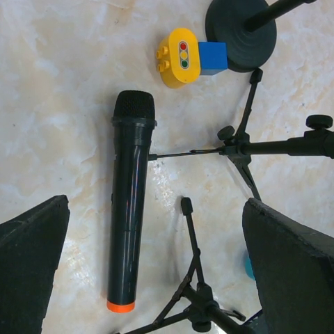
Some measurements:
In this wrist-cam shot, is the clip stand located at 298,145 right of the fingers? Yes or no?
yes

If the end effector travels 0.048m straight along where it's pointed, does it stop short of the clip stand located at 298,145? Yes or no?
yes

